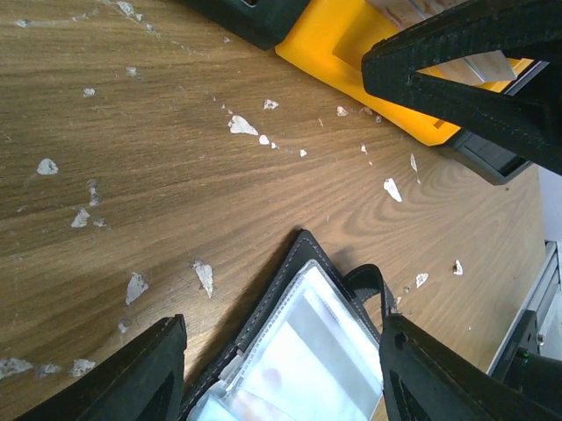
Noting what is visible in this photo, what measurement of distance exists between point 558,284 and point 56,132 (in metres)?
0.71

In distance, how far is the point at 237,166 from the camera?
0.437 feet

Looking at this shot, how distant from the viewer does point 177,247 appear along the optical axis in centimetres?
11.6

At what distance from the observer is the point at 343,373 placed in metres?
0.16

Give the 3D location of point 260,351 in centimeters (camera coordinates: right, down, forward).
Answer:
(-0.7, 5.1, 12.7)

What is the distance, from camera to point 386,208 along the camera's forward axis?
20.7cm

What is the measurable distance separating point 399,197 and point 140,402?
0.613 ft

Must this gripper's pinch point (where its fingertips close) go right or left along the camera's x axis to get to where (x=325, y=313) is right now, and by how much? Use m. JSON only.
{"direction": "right", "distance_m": 0.019}

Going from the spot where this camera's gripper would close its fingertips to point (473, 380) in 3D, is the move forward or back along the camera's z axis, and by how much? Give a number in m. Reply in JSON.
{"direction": "back", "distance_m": 0.036}

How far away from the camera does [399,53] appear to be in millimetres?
104

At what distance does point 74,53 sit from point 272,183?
0.265ft

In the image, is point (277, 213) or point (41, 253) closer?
point (41, 253)

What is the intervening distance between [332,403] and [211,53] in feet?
0.51

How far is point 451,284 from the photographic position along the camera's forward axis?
273 millimetres

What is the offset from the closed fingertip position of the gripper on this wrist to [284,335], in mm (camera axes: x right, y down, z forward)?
(1, 13, 39)

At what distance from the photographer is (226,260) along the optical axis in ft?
0.42

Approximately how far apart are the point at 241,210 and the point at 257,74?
0.187 ft

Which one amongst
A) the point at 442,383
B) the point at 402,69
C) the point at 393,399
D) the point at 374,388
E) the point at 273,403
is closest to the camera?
the point at 442,383

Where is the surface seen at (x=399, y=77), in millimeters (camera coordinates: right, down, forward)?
(38, -44, 110)

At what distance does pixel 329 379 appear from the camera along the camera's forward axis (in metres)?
0.15

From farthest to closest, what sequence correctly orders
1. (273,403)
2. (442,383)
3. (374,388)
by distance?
(374,388) → (273,403) → (442,383)

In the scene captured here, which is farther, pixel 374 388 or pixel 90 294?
pixel 374 388

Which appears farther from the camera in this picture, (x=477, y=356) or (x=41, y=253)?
(x=477, y=356)

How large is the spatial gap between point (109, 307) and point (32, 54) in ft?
0.23

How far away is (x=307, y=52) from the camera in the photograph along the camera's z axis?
123 millimetres

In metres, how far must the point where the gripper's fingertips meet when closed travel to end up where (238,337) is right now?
0.03

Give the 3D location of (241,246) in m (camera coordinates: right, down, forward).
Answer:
(-0.015, 0.013, 0.134)
